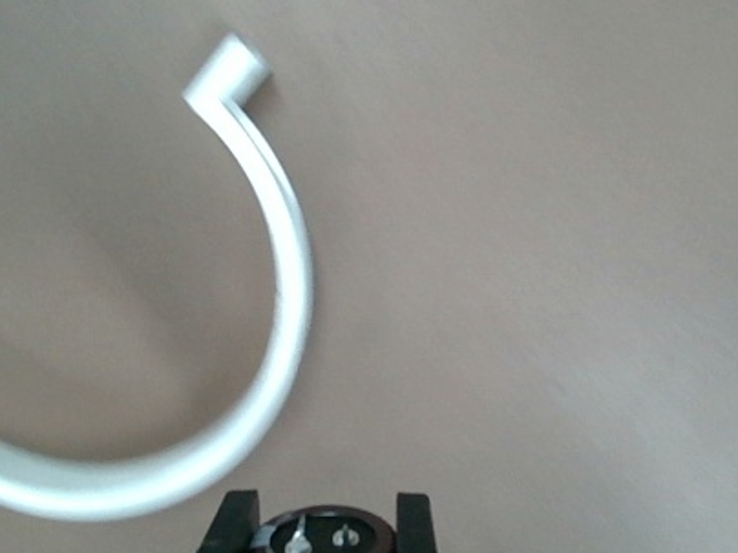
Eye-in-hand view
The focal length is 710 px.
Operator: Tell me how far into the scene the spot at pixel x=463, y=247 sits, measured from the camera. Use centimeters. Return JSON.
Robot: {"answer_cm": 25.4}
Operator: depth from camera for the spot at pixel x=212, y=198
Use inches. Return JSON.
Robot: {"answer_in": 9.9}
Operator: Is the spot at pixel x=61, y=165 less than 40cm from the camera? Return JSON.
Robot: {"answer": true}
